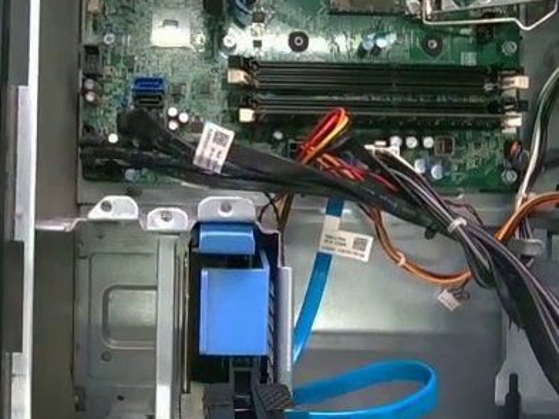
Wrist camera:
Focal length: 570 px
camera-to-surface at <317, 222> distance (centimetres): 33
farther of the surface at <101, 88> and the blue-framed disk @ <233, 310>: surface at <101, 88>
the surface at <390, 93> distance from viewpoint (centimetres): 32
